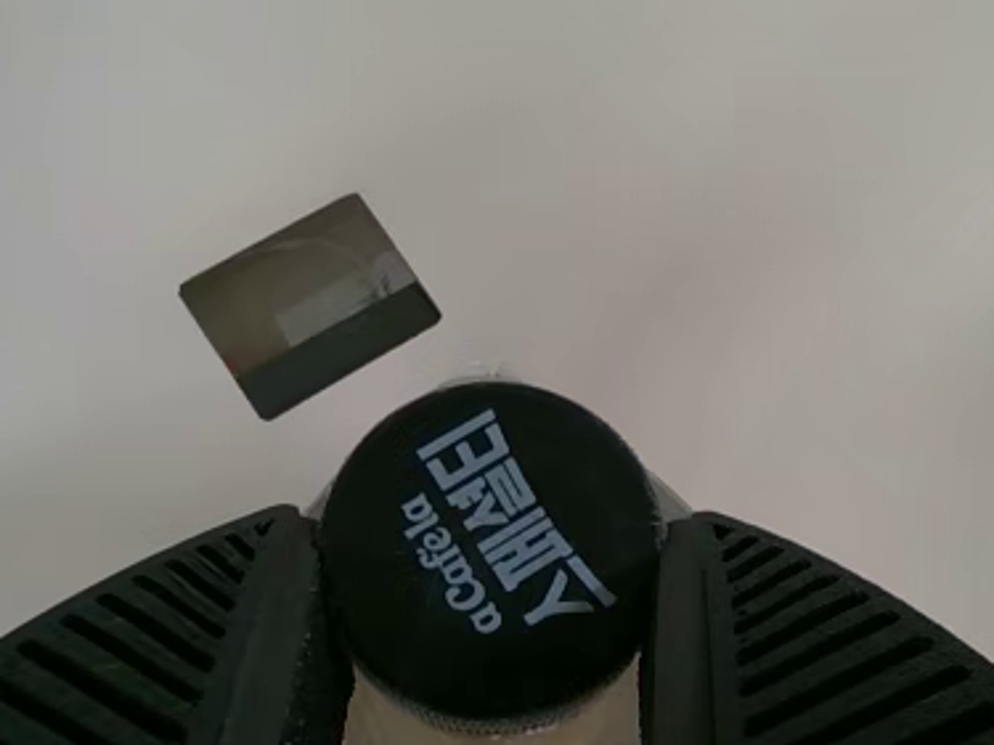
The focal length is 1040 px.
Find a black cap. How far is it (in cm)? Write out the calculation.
Pixel: (491, 518)
Edge pixels: (491, 383), (491, 727)
Span in the image = 727 − 383 = 344 px
Actual span ≈ 4.0 cm
Distance from the camera = focal length × actual span / span in the image = 1040 × 4.0 / 344 = 12.1 cm
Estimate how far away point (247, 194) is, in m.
0.32
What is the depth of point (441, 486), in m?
0.12
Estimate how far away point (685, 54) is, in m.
0.35
